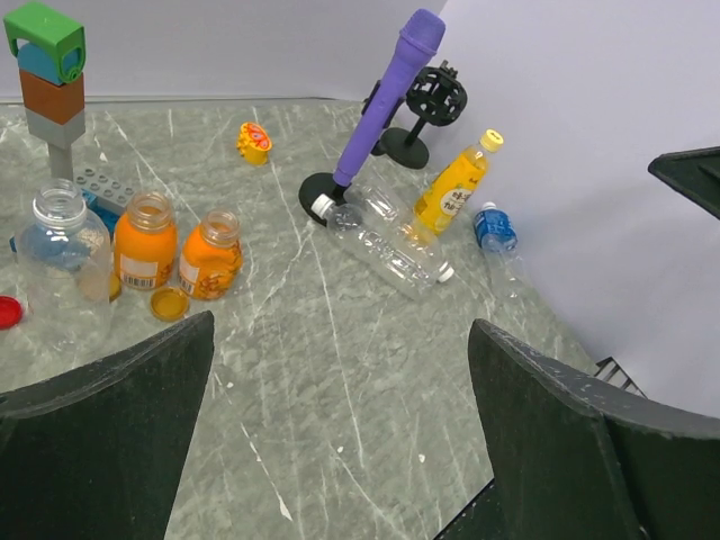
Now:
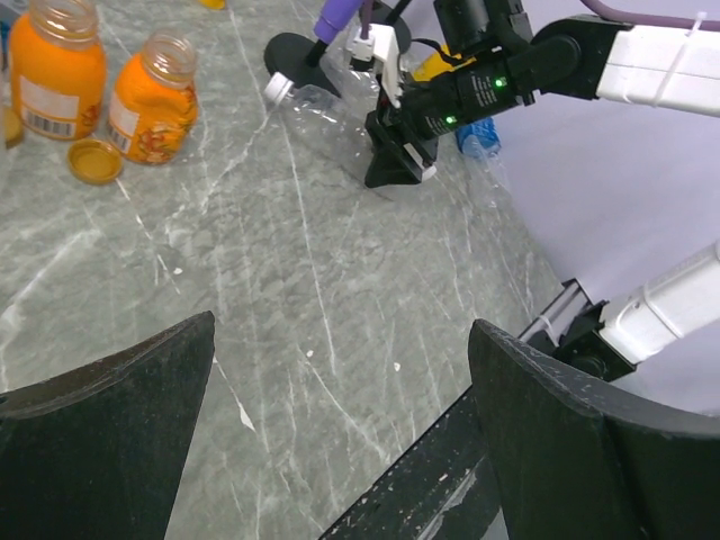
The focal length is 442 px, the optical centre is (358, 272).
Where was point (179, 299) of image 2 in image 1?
[231, 409]
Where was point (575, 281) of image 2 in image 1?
[611, 360]
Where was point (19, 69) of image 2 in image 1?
[120, 249]
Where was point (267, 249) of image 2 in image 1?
[302, 359]
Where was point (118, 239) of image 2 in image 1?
hidden
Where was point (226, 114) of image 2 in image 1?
[268, 249]
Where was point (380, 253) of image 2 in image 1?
[404, 353]
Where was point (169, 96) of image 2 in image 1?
[220, 254]
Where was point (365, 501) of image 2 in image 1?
out of view
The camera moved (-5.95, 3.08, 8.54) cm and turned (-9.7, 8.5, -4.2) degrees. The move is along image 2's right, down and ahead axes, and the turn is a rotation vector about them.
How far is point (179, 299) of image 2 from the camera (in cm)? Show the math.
Match in image 1: (231, 409)
Lens distortion: small
Corrected for the turn = (231, 409) rotated by (9.7, -8.5, 4.2) degrees = (155, 323)
Parallax in x = 155 − 179 = -24 px
Pixels from centre = 155 − 358 = -203 px
Depth = (focal length × move right − pixels from centre × move ahead) ÷ parallax = (442 × (-5.95) − (-203) × 8.54) ÷ (-24) = (-2629.9 − (-1733.62)) ÷ (-24) = -896.28 ÷ (-24) = 37.3 cm
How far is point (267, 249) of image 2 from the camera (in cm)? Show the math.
Match in image 1: (302, 359)
Lens distortion: small
Corrected for the turn = (302, 359) rotated by (9.7, -8.5, 4.2) degrees = (232, 278)
Parallax in x = 232 − 267 = -35 px
Pixels from centre = 232 − 358 = -126 px
Depth = (focal length × move right − pixels from centre × move ahead) ÷ parallax = (442 × (-5.95) − (-126) × 8.54) ÷ (-35) = (-2629.9 − (-1076.04)) ÷ (-35) = -1553.86 ÷ (-35) = 44.4 cm
